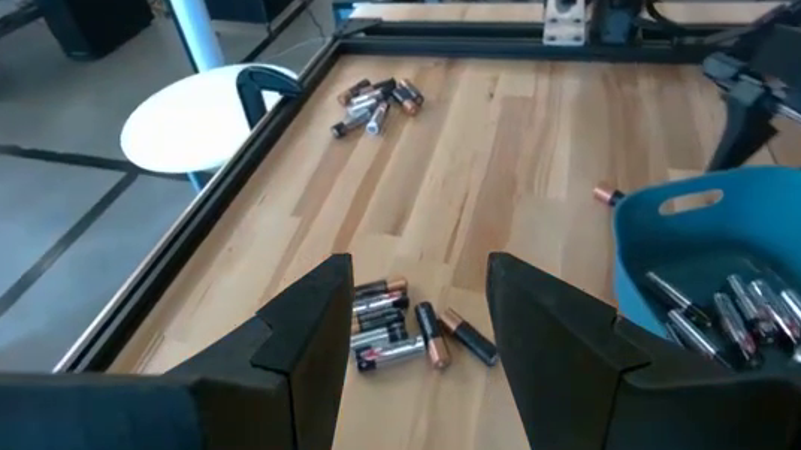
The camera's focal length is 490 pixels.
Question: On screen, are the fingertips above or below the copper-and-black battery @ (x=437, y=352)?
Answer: above

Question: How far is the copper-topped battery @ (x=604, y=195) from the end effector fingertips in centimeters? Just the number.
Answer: 37.3

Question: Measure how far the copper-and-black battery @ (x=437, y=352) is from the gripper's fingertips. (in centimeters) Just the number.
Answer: 24.1

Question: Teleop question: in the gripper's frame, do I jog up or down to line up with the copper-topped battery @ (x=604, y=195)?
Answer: down

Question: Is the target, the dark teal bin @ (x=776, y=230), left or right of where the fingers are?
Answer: right

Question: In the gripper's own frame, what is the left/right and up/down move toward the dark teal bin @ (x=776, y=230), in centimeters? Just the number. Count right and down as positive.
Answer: 26.7, 8.6

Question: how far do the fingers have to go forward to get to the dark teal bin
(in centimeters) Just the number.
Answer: 21.3

